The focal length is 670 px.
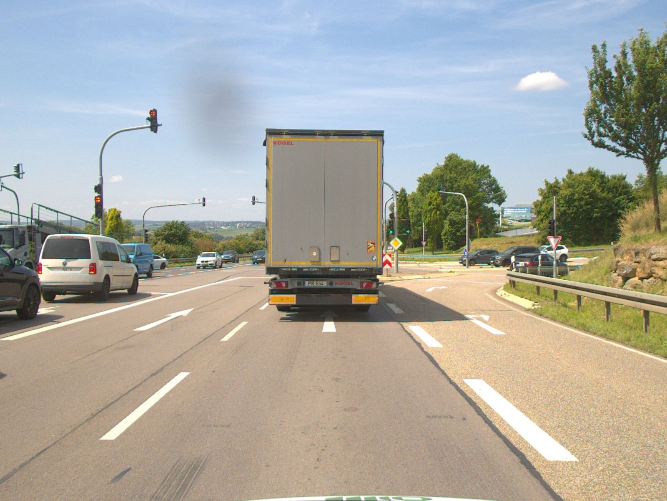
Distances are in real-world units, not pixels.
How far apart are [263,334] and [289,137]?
4118mm

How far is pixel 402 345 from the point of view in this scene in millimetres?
11139

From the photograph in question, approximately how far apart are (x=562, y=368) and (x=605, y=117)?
37.7 ft

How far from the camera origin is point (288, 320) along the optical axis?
47.9 feet

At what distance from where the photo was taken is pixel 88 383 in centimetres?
786

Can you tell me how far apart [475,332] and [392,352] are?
3.32 meters

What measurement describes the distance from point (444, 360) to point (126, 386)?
4.37 m

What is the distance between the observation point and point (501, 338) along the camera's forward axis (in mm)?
12088

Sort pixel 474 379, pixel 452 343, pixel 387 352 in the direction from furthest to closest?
pixel 452 343, pixel 387 352, pixel 474 379

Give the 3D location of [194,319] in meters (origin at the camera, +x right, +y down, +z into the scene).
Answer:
(-3.09, 1.46, 15.03)

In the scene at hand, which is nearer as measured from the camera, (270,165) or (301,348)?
(301,348)

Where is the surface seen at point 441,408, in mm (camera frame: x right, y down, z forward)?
(1057, 1470, 6588)

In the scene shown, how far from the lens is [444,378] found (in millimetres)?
8188

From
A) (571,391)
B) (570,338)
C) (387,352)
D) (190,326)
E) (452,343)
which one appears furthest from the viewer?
(190,326)

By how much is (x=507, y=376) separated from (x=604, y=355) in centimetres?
256

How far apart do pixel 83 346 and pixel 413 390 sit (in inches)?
233

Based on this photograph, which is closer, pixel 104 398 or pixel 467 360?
pixel 104 398

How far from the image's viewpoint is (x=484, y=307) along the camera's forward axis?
61.9 feet

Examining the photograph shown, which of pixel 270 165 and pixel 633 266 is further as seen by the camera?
pixel 633 266

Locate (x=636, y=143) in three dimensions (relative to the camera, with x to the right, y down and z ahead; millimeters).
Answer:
(8643, -2900, 19074)

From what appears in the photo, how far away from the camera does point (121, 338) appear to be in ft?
39.0

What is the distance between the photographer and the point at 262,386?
775 centimetres

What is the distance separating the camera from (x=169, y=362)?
932cm
